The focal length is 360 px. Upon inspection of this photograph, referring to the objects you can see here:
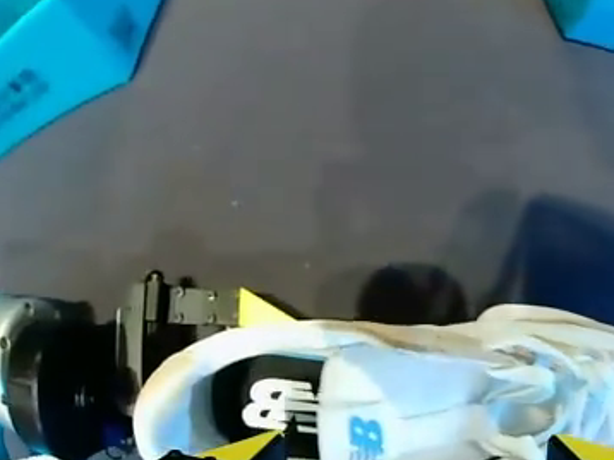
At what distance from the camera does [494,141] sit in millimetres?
232

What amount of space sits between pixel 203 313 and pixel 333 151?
13.6 cm

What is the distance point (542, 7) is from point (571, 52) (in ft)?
0.211

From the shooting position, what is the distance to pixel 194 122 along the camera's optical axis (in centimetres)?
28.0

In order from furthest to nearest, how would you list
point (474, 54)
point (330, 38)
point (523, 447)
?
point (330, 38) > point (474, 54) > point (523, 447)

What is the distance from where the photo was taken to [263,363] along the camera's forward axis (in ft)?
0.608

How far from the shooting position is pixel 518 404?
0.116 meters

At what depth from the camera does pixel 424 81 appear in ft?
0.830

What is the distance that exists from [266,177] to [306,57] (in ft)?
0.356

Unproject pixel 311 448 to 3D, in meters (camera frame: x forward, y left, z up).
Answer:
(0.168, 0.004, -0.114)

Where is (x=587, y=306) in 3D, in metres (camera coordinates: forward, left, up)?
(0.192, -0.193, -0.047)

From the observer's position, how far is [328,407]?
0.406 ft

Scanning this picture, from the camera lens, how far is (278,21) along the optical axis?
11.55 inches

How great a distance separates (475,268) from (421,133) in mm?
104

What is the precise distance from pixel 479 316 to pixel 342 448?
0.426ft

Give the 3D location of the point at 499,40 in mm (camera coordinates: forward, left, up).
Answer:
(254, -148, 177)

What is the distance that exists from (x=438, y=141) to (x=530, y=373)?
0.576ft

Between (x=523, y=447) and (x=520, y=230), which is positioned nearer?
(x=523, y=447)

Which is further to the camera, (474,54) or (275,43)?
(275,43)

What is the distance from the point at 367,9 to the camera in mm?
281

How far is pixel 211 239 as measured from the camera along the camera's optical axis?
0.252 m

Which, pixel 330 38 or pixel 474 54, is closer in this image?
pixel 474 54

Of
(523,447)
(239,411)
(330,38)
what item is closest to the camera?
(523,447)
